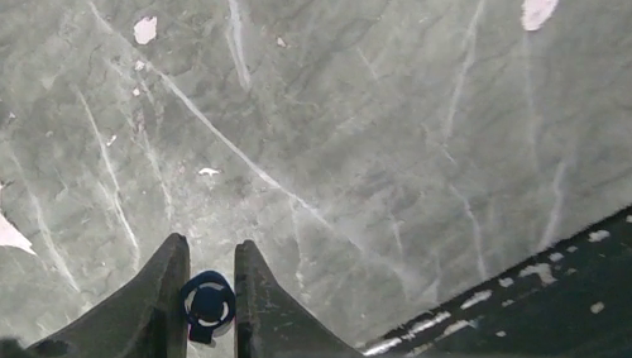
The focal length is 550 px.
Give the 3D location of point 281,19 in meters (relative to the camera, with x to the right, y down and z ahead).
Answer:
(-0.010, -0.044, 0.150)

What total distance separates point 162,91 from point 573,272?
0.482ft

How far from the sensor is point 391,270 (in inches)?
7.51

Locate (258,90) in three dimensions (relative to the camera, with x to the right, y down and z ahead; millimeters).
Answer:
(-17, -26, 159)

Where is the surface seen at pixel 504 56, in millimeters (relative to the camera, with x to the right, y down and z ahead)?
(52, -34, 160)

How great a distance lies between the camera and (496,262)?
192 mm

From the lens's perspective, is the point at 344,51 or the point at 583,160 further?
the point at 583,160

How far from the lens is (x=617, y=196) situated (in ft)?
0.600

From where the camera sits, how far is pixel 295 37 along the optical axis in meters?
0.153

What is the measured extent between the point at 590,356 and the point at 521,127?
0.321 feet

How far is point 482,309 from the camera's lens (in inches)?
7.85

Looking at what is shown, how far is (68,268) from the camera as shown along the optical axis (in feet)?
0.596

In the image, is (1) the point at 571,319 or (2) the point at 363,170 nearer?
(2) the point at 363,170

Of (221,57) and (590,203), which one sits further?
(590,203)

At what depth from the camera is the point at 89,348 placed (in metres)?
0.071

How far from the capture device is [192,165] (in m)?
0.168

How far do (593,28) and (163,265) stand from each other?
13.0 centimetres

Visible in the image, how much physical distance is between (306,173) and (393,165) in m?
0.027

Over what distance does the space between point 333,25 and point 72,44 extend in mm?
74

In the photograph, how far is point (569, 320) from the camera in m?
0.204

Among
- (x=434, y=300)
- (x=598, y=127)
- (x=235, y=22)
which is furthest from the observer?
(x=434, y=300)

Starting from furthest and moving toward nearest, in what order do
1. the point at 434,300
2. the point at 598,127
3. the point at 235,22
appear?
the point at 434,300, the point at 598,127, the point at 235,22

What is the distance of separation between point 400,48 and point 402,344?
108mm
